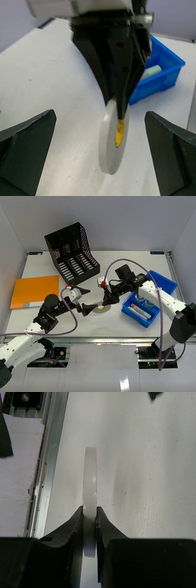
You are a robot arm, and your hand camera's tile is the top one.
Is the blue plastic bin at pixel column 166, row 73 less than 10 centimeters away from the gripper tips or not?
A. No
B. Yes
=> A. No
